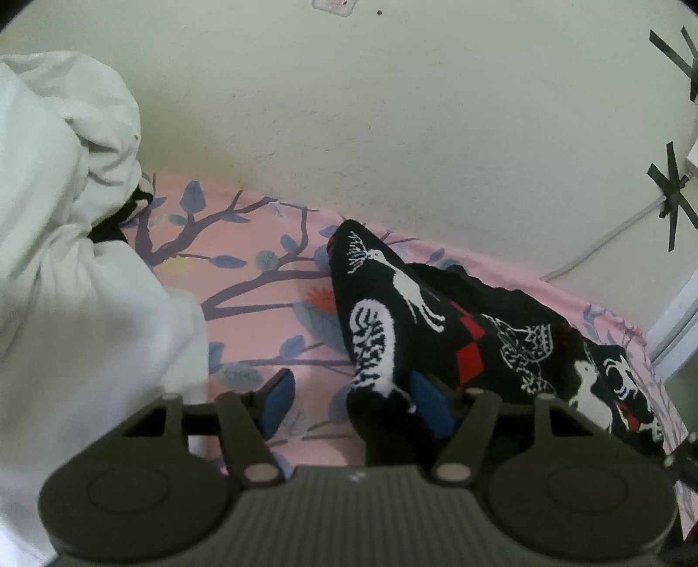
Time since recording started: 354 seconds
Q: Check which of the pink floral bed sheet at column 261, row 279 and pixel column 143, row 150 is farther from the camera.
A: pixel column 143, row 150
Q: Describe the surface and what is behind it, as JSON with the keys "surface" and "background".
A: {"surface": "pink fabric with a leafy branch print", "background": "plain pale wall"}
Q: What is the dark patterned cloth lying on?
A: The dark patterned cloth is lying on a pink sheet with a branch and leaf print.
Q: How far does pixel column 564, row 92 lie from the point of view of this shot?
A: 22.1 cm
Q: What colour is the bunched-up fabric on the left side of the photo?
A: The bunched-up fabric on the left is white.
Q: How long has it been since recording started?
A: It has been 354 seconds since recording started.
